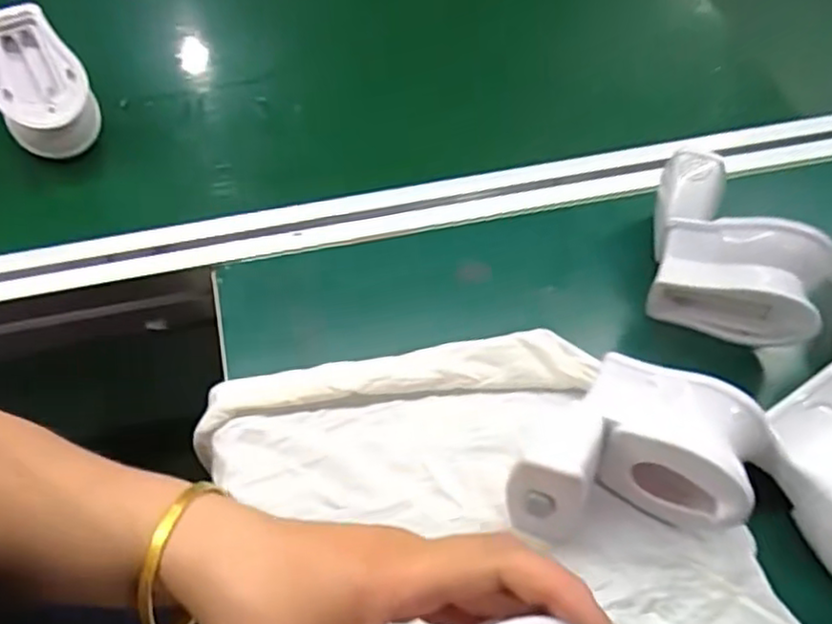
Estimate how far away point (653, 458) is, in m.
0.32
